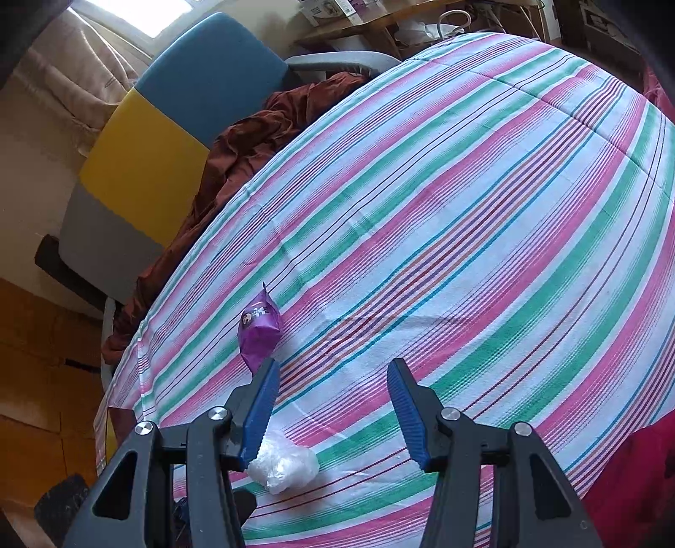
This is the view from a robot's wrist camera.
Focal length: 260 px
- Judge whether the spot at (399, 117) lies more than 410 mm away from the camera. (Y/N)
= N
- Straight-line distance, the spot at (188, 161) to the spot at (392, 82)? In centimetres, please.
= 68.8
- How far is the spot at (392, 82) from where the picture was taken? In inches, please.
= 10.3
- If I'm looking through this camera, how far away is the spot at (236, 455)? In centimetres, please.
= 6.3
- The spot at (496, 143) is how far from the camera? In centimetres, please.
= 16.4
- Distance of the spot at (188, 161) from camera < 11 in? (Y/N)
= N
